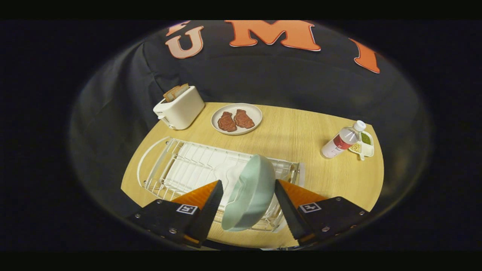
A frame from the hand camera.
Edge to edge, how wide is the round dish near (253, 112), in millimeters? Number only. 197
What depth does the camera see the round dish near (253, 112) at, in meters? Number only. 0.476
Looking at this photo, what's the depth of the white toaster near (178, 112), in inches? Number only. 15.7
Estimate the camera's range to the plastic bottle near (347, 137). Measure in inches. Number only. 8.8
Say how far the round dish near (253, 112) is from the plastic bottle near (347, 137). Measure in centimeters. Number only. 35.2
